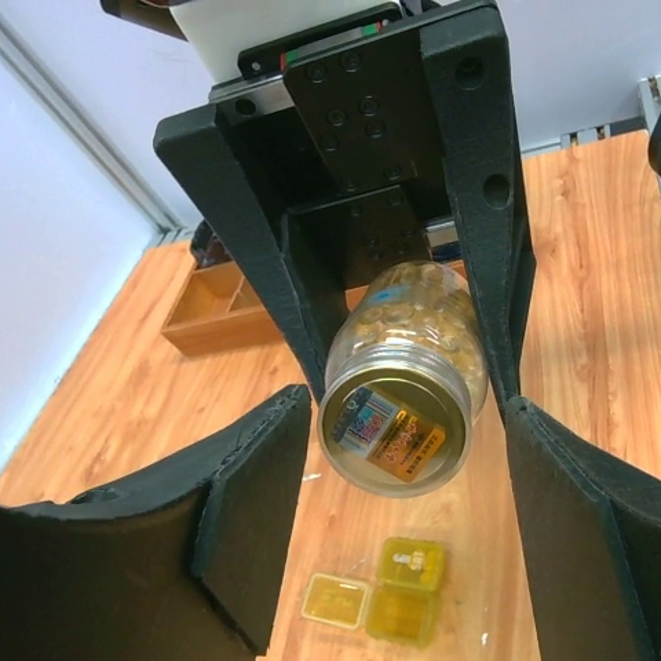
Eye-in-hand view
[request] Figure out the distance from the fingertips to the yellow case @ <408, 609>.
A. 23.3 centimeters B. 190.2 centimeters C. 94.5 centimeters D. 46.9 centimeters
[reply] A
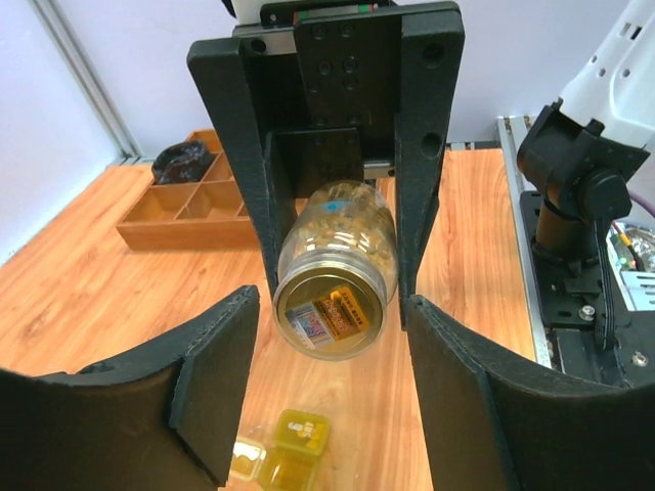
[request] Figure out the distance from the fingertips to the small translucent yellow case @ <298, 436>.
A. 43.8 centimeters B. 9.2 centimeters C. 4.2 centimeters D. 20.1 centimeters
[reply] D
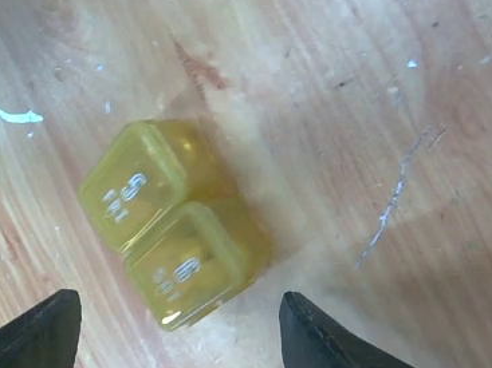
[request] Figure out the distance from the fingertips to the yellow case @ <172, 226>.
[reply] 2.3 centimeters
